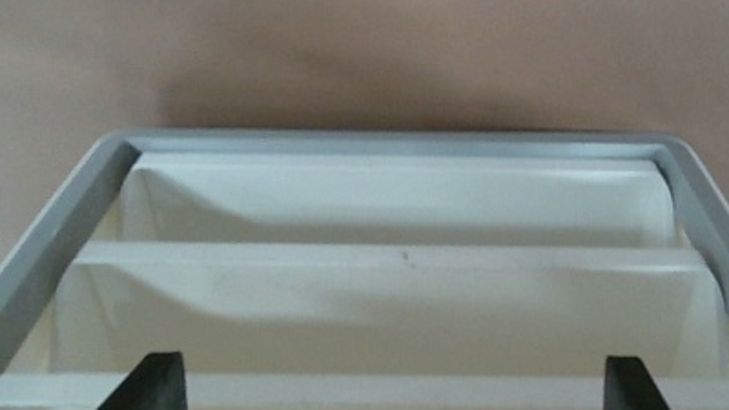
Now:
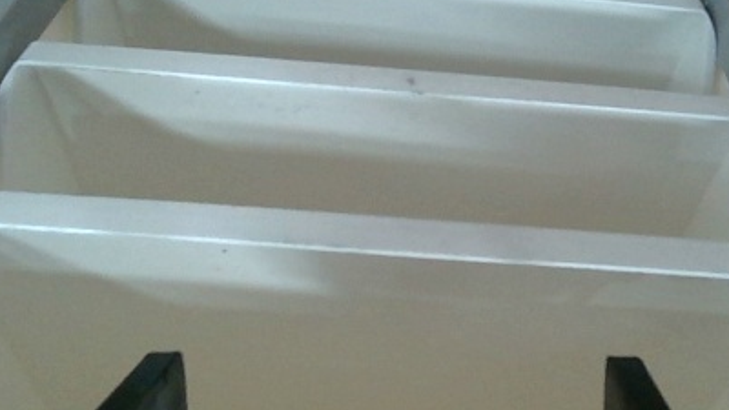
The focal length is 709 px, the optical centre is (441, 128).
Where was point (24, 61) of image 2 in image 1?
[78, 260]
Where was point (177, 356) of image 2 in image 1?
on the gripper
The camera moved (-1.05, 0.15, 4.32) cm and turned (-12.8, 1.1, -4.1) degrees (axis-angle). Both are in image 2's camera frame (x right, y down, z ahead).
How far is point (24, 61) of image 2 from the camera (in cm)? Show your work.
Match in image 1: (78, 260)
Lens distortion: small
With the camera's turn undone = (78, 260) rotated by (12.8, -1.1, 4.1) degrees = (62, 74)
Parallax in x = 62 − 24 = 38 px
Pixels from centre = 62 − 441 = -379 px
Depth = (focal length × move right − pixels from centre × move ahead) ÷ parallax = (709 × (-1.05) − (-379) × 4.32) ÷ 38 = (-744.45 − (-1637.28)) ÷ 38 = 892.83 ÷ 38 = 23.5 cm
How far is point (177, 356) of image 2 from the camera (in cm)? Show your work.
Match in image 1: it moves with the camera, so can't triangulate
Estimated depth ≈ 14.6 cm
